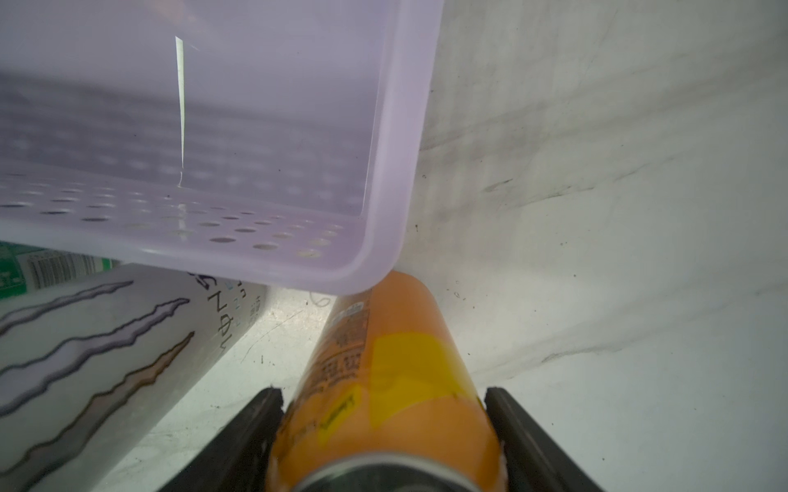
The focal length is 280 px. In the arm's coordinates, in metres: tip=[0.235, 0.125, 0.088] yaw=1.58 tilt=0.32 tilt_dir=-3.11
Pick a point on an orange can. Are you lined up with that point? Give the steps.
Orange can: pixel (397, 374)
Spot straight below the gripper: (386, 315)
Gap right in the image ≈ 0.003 m
Gap up in the image ≈ 0.022 m (as if seen from straight overhead; perspective puts the point's pixel below the landing spot)
Image right, in the arm's axes = (cos(yaw), sin(yaw)) = (cos(1.58), sin(1.58)) = (-0.009, 1.000)
Image up, in the arm's axes = (-sin(yaw), cos(yaw)) = (-1.000, -0.009)
Move = gap right × image right + gap up × image up = 0.003 × (-0.009, 1.000) + 0.022 × (-1.000, -0.009) = (-0.022, 0.003) m
New position = tip + move = (0.235, 0.125) + (-0.022, 0.003) = (0.213, 0.128) m
Distance to move = √((-0.022)² + 0.003²) = 0.022 m
Lined up (within 0.02 m)? 0.022 ≥ 0.02, so no
